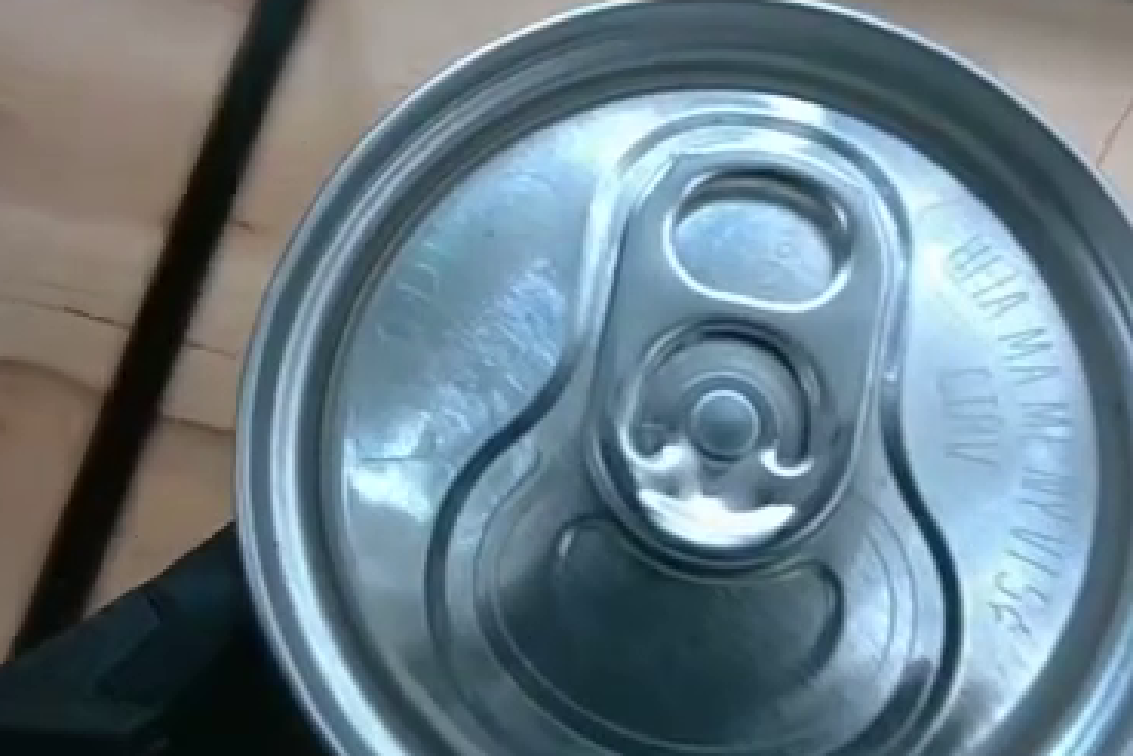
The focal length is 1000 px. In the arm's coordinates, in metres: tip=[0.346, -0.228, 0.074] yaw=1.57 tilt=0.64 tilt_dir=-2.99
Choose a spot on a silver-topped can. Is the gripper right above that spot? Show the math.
Silver-topped can: at (729, 431)
Spot straight below the gripper: (694, 513)
Offset right in the image ≈ 0.003 m
Offset up in the image ≈ -0.001 m
Image right, in the arm's axes = (cos(yaw), sin(yaw)) = (cos(1.57), sin(1.57)) = (0.001, 1.000)
Image up, in the arm's axes = (-sin(yaw), cos(yaw)) = (-1.000, 0.001)
Move = offset right × image right + offset up × image up = 0.003 × (0.001, 1.000) + (-0.001) × (-1.000, 0.001) = (0.001, 0.003) m
New position = tip + move = (0.346, -0.228) + (0.001, 0.003) = (0.347, -0.225) m
Distance to move = √(0.001² + 0.003²) = 0.003 m
Lined up (within 0.02 m)? 0.003 < 0.02, so yes
